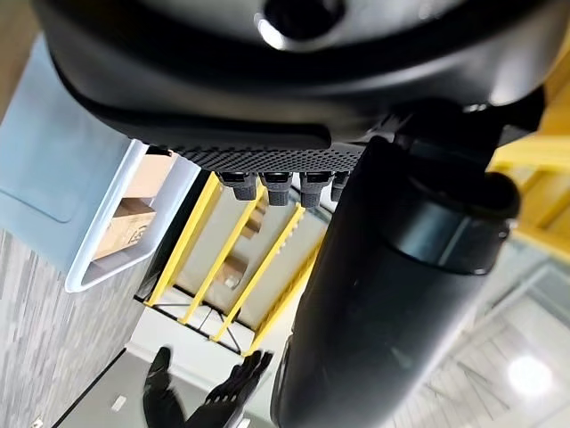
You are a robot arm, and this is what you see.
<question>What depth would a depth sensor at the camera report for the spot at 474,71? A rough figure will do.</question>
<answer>The depth is 0.04 meters.</answer>
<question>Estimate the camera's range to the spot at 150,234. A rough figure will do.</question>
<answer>0.95 meters.</answer>
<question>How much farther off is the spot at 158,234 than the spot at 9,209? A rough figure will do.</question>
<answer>Looks like 0.35 meters.</answer>
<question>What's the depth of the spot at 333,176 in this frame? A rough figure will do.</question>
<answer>Approximately 0.15 meters.</answer>
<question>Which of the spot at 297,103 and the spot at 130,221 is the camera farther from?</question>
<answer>The spot at 130,221 is the farther one.</answer>
